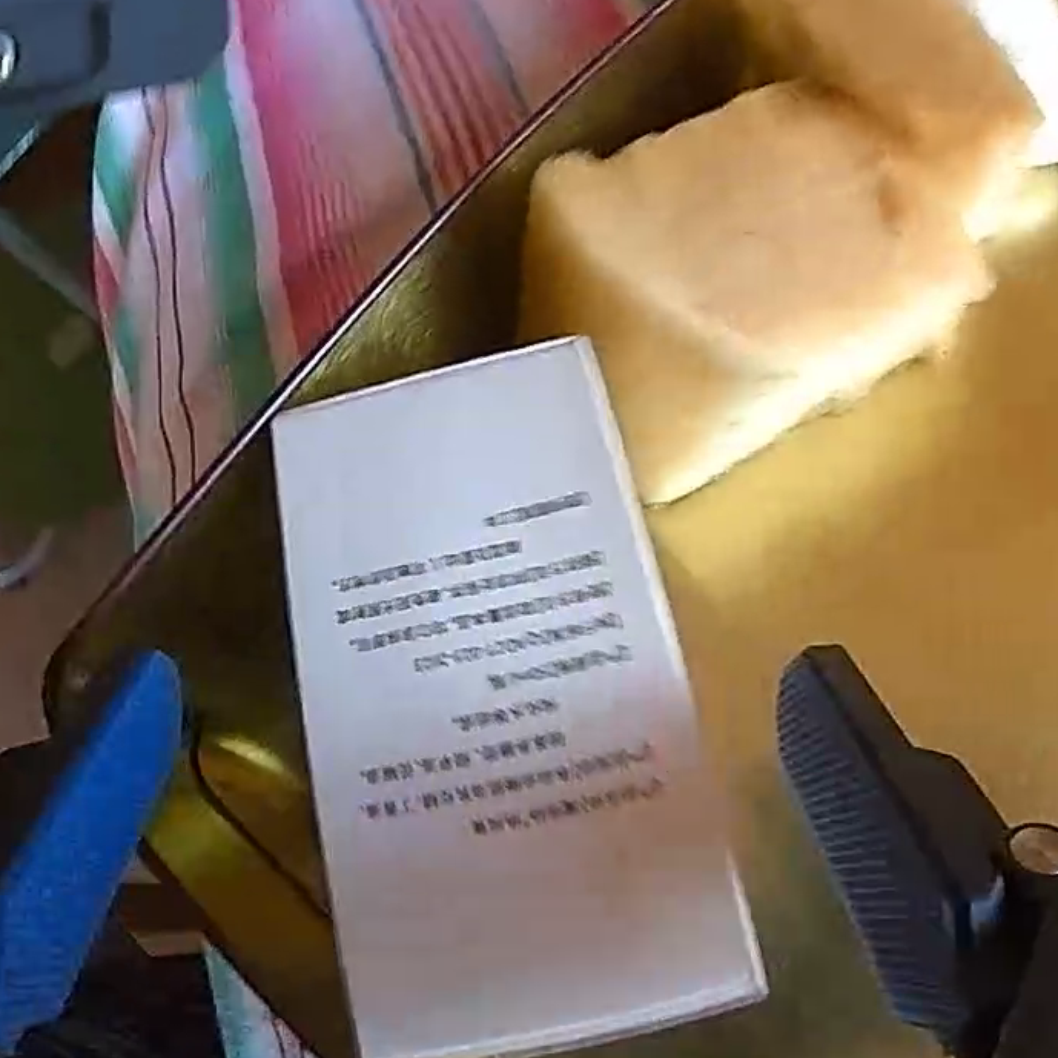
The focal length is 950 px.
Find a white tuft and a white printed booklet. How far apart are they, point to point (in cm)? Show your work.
White tuft: at (1051, 16), depth ≈ 17.6 cm
White printed booklet: at (513, 722), depth ≈ 11.0 cm
Offset across the image ≈ 18.0 cm
Depth offset = 17.6 − 11.0 = 6.6 cm
Straight-line distance = √(offset across the image² + depth offset²) = √(18.0² + 6.6²) = 19.2 cm
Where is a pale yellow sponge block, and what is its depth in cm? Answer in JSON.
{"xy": [759, 261], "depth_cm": 14.6}
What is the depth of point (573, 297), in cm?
15.1
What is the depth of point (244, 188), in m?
0.25
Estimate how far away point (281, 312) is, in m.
0.22
